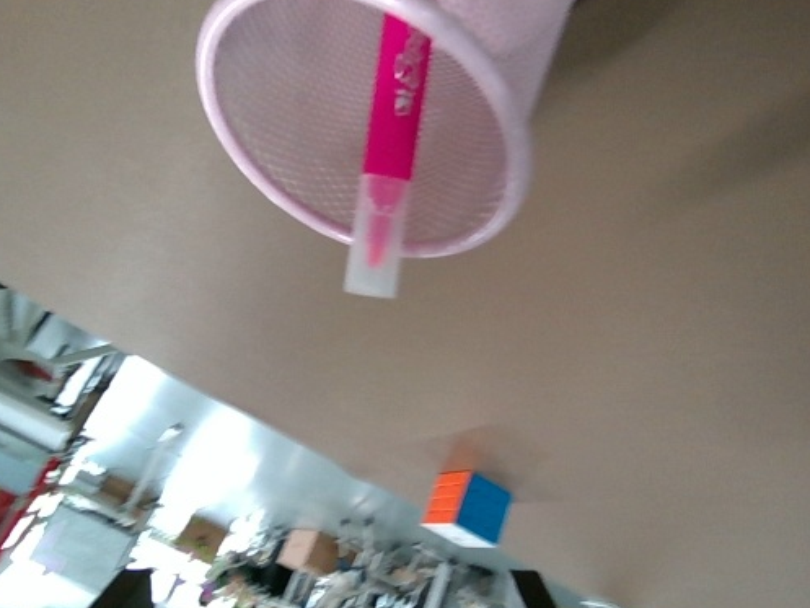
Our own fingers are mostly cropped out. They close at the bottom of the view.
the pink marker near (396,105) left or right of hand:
right
